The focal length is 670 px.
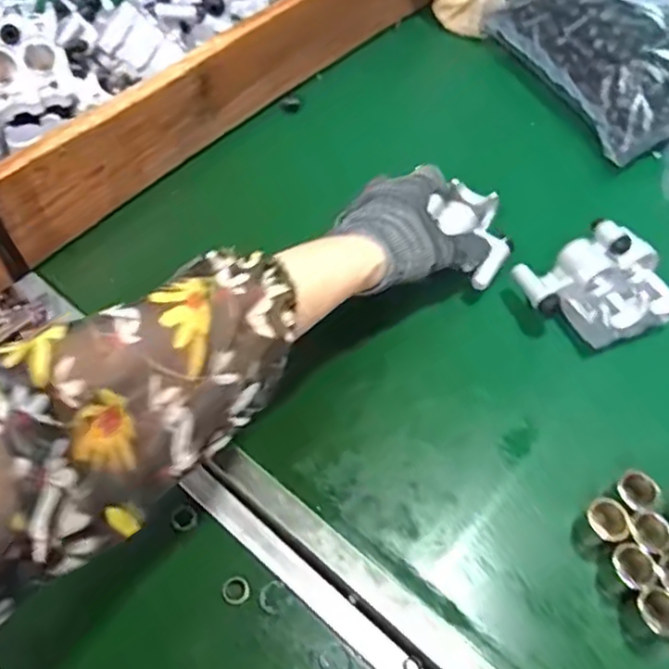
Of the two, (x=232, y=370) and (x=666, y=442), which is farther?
(x=666, y=442)

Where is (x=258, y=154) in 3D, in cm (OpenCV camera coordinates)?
(-7.1, -16.9, 62.0)

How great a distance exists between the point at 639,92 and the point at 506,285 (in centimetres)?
22.2

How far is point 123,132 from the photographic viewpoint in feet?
1.710

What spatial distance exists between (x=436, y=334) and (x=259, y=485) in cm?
17.8

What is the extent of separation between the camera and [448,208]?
0.514 meters

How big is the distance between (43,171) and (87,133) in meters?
0.045

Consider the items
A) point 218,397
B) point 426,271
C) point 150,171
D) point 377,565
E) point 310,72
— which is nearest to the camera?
point 218,397

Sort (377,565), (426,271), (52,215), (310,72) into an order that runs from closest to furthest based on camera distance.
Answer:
(377,565) < (426,271) < (52,215) < (310,72)

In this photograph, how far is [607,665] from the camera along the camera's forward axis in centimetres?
37.9

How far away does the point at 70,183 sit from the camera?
1.669 feet

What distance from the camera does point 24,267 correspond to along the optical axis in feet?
1.700

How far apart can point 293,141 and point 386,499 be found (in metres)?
0.366

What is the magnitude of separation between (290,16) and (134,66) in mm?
147

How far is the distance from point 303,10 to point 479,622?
20.44 inches

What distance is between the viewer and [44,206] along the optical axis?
499 mm

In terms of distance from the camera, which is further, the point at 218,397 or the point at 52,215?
the point at 52,215

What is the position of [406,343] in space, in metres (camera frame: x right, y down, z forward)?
(0.054, 0.006, 0.505)

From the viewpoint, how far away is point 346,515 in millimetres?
427

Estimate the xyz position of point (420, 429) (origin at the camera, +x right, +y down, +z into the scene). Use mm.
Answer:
(59, 65, 462)

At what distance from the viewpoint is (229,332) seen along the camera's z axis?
33.9 centimetres

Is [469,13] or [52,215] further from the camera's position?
[469,13]

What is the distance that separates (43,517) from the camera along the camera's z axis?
249 millimetres
